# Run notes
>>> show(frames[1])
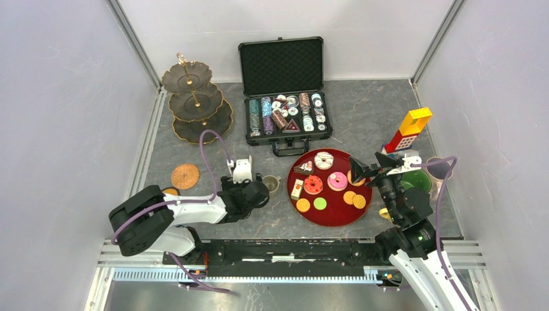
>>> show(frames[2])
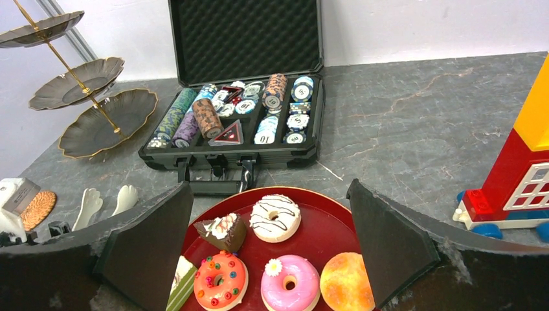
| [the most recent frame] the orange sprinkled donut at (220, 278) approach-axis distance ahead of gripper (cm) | 2 |
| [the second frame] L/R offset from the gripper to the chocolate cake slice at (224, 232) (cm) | left by 6 |
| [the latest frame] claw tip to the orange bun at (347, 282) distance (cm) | 20 |
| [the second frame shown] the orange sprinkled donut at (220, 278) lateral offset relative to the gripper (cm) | left by 6 |
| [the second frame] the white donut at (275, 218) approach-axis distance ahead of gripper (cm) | 10 |
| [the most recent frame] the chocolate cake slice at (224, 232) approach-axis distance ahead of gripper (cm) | 7 |
